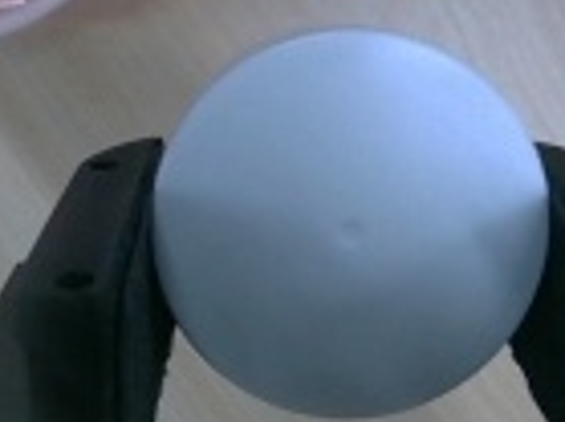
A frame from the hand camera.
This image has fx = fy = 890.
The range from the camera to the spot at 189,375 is 28.3 centimeters.
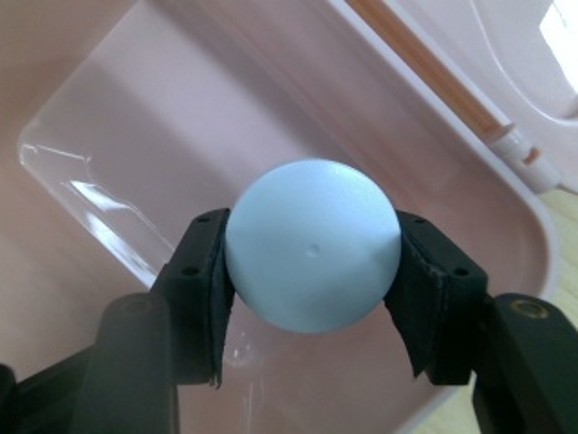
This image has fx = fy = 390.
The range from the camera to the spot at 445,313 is 7.3 centimeters.
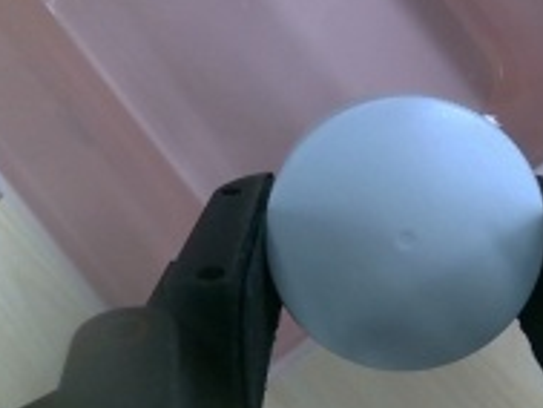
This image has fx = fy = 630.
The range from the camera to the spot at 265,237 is 8.9 centimeters.
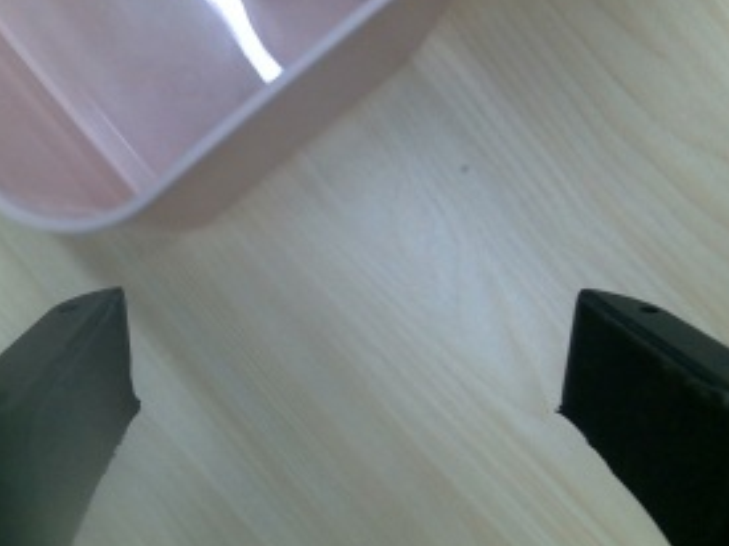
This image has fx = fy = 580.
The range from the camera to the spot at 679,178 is 26.8 centimeters.
